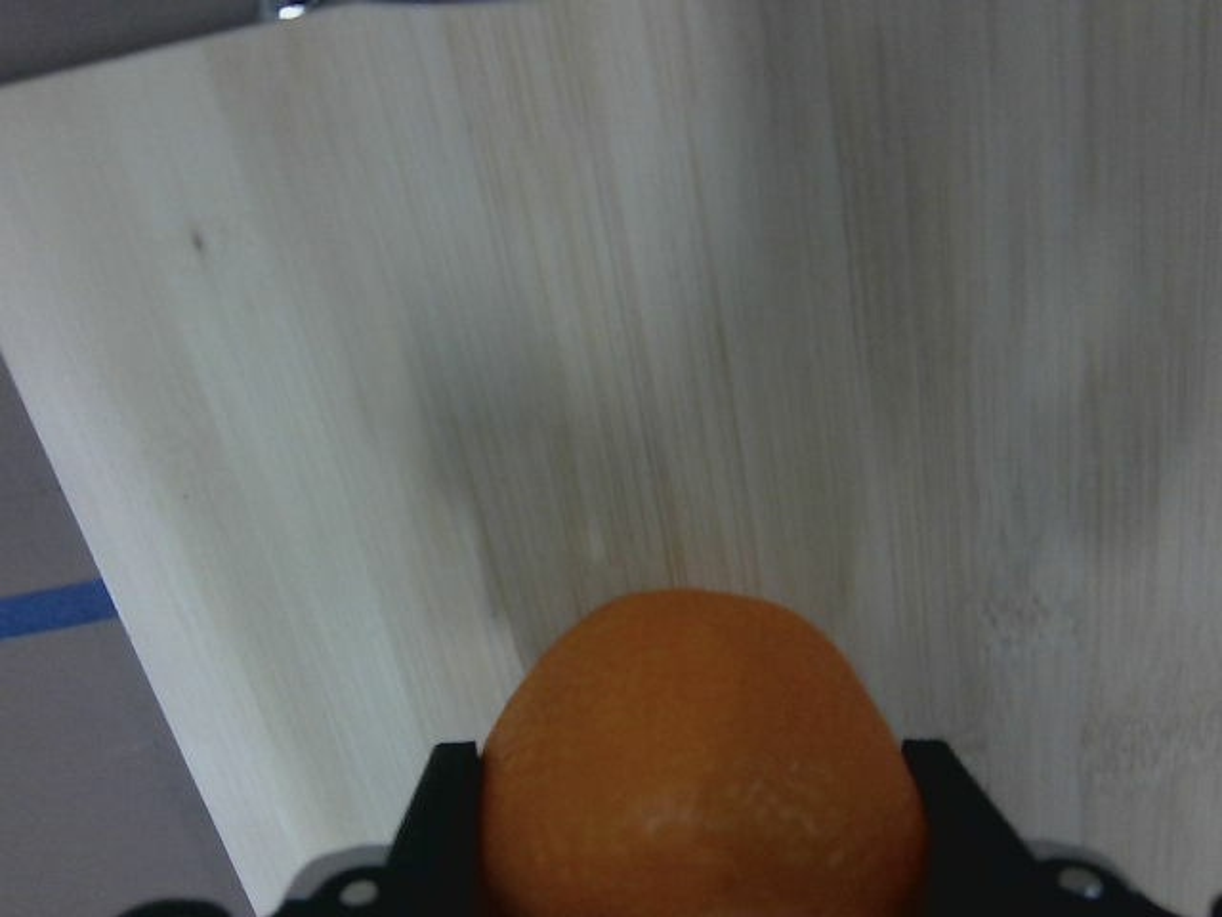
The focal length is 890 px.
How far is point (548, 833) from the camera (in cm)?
11.7
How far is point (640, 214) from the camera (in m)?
0.144
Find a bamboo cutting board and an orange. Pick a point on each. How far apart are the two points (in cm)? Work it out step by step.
Bamboo cutting board: at (430, 333), depth ≈ 15.3 cm
Orange: at (694, 759), depth ≈ 11.8 cm
Offset across the image ≈ 7.5 cm
Depth offset = 15.3 - 11.8 = 3.5 cm
Total distance = √(offset across the image² + depth offset²) = √(7.5² + 3.5²) = 8.3 cm
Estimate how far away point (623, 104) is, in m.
0.139
